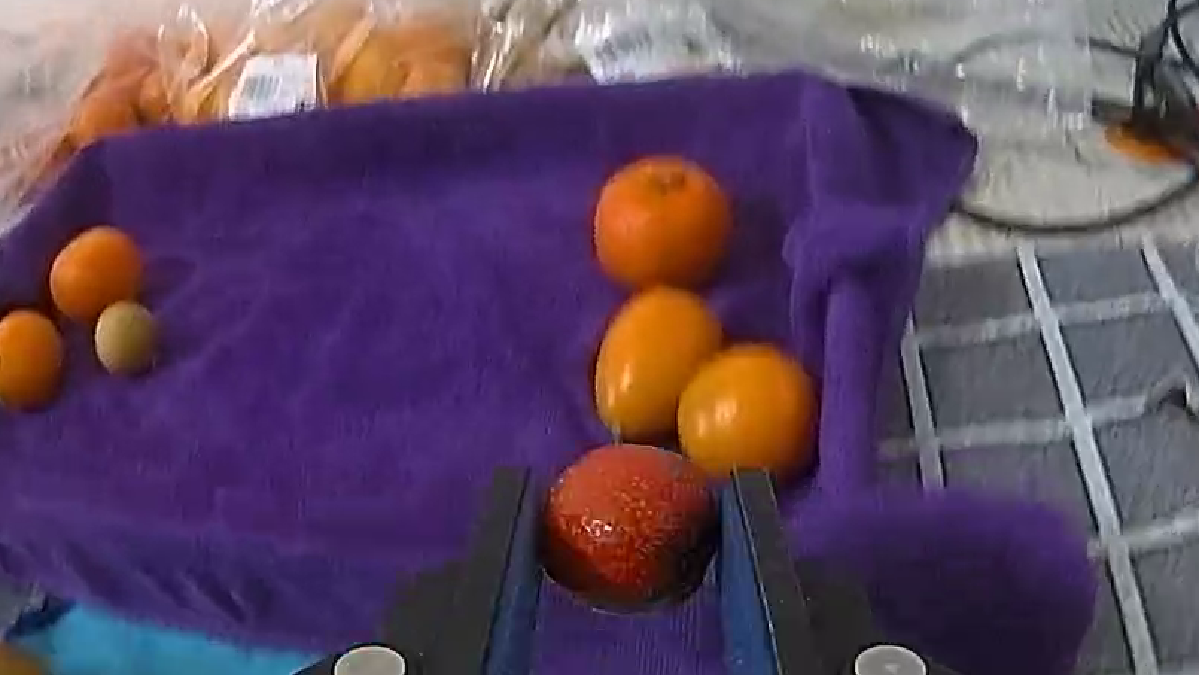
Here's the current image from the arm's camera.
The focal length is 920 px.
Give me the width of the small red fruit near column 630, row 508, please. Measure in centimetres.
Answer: 2.0 centimeters
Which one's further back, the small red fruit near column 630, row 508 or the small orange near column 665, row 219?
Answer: the small orange
